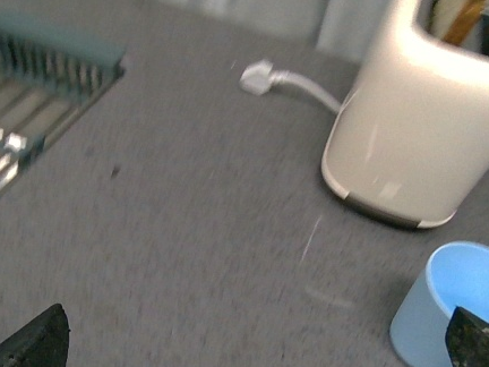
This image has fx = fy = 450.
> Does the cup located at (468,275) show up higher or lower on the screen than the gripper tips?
Higher.
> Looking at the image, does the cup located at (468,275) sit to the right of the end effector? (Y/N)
Y.
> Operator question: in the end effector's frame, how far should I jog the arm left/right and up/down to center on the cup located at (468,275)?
Right 18.5 cm, down 12.4 cm.
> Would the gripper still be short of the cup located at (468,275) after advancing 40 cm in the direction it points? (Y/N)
N.
